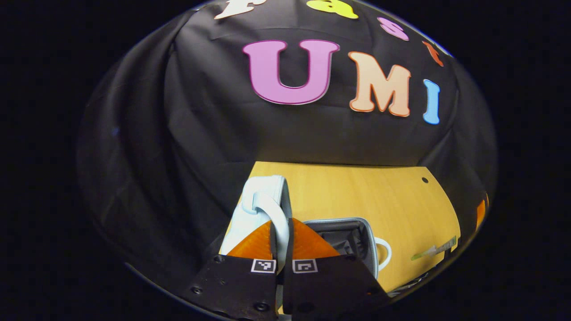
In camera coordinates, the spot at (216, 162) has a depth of 67.5 cm.
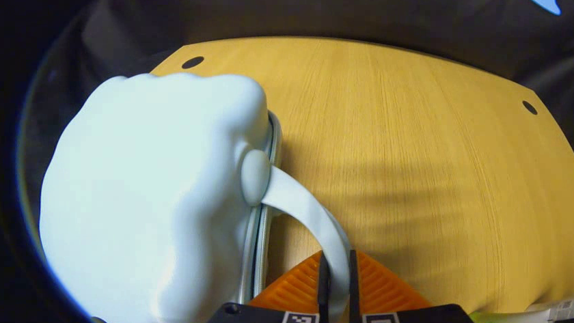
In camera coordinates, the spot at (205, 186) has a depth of 10.9 cm.
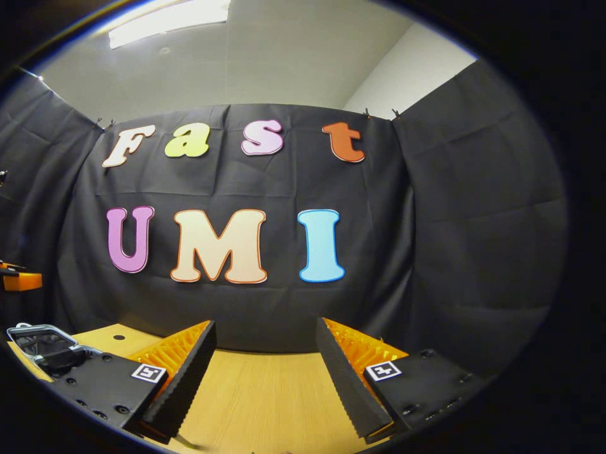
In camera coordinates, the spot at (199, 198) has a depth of 70.1 cm.
